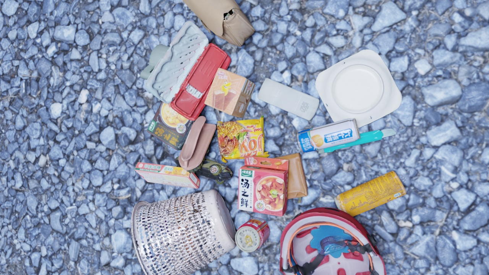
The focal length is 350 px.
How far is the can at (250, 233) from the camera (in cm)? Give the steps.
Endpoints: (235, 234), (269, 234)
Real size ≈ 8.2 cm
Size in pixels = 269 - 235 = 34 px
Distance = focal length × real size / size in pixels = 350 × 8.2 / 34 = 84.4 cm
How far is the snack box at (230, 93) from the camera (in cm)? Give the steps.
Endpoints: (210, 86), (249, 101)
Real size ≈ 10.4 cm
Size in pixels = √((249 - 210)² + (101 - 86)²) = 42 px
Distance = focal length × real size / size in pixels = 350 × 10.4 / 42 = 86.7 cm
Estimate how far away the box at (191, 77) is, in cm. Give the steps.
Endpoints: (204, 33), (157, 98)
Real size ≈ 19.5 cm
Size in pixels = √((204 - 157)² + (98 - 33)²) = 80 px
Distance = focal length × real size / size in pixels = 350 × 19.5 / 80 = 85.3 cm
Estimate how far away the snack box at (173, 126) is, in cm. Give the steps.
Endpoints: (154, 115), (187, 136)
Real size ≈ 10.4 cm
Size in pixels = √((187 - 154)² + (136 - 115)²) = 39 px
Distance = focal length × real size / size in pixels = 350 × 10.4 / 39 = 93.3 cm
